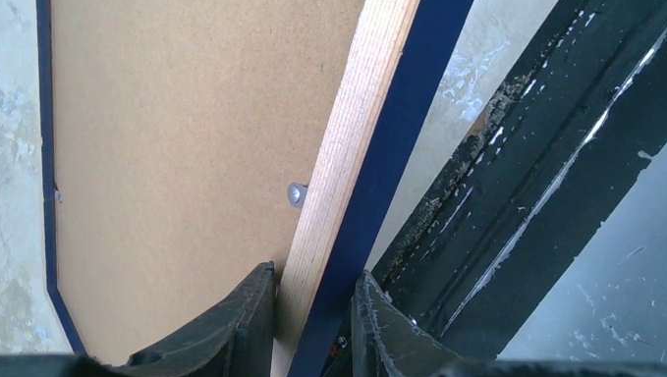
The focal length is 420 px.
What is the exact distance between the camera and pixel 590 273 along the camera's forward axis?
334 millimetres

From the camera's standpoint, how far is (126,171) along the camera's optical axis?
0.783 feet

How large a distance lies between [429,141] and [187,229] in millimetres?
233

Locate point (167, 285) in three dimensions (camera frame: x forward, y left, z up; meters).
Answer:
(0.213, 0.084, -0.049)

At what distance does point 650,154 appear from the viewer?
0.324 metres

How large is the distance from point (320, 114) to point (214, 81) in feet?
0.200

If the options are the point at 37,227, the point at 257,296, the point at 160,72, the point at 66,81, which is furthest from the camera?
the point at 37,227

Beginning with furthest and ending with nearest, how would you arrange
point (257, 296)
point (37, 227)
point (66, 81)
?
point (37, 227) > point (66, 81) > point (257, 296)

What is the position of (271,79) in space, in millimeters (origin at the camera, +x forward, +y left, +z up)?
(139, 20, 36)

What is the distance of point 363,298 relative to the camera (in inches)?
4.23

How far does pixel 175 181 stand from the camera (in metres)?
0.196

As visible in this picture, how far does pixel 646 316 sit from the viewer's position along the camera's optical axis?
325 millimetres

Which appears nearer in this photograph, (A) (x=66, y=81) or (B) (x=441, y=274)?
(A) (x=66, y=81)

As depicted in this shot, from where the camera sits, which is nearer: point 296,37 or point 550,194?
point 296,37

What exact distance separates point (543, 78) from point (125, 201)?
1.063ft

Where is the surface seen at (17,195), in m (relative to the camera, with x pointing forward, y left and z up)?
(0.458, 0.344, -0.008)

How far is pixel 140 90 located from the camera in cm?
21.4

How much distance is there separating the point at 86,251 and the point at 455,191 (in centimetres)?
29.6

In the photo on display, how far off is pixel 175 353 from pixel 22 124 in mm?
500

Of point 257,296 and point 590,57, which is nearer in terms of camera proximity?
point 257,296

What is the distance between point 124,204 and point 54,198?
166mm

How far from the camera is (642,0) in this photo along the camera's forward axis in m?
0.327

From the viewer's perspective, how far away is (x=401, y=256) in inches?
14.64
